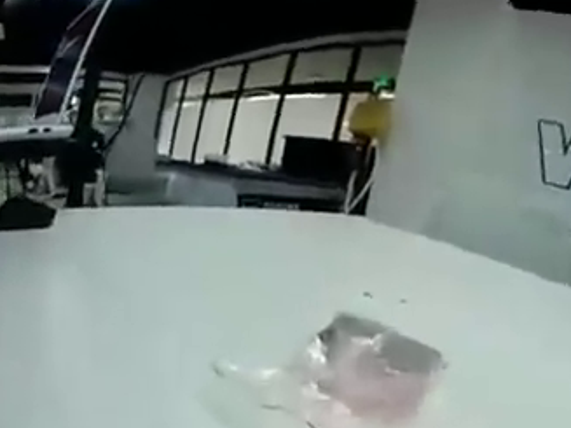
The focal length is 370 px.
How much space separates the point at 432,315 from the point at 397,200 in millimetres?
2395

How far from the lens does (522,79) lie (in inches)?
82.62

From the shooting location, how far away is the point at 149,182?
108.99 inches

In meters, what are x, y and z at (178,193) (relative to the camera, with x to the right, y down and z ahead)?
(-0.748, -0.169, 2.536)

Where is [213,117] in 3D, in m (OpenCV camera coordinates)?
(-1.113, -1.477, 5.451)

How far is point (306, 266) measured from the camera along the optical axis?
0.421 meters

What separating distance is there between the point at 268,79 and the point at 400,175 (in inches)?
113.00

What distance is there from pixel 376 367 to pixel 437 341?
4.58 inches

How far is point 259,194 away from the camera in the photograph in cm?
231.5

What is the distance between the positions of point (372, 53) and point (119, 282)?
12.930 ft

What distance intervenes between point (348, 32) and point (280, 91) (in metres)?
1.155

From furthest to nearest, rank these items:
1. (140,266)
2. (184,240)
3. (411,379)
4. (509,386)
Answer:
(184,240) > (140,266) > (509,386) > (411,379)

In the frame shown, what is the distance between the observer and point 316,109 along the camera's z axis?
413.7cm

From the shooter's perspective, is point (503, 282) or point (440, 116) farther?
point (440, 116)

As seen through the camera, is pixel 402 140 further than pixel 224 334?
Yes

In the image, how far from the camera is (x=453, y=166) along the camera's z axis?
2.369 m

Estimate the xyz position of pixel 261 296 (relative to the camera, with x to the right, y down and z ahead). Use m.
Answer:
(-0.021, 0.068, 0.305)

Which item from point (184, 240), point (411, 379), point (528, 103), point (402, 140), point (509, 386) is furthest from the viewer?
point (402, 140)

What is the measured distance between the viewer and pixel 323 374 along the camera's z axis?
0.584 ft

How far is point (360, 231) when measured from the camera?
29.92 inches

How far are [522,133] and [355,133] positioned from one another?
115.9cm

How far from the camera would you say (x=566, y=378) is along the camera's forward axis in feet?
0.676

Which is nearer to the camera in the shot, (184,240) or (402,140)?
(184,240)
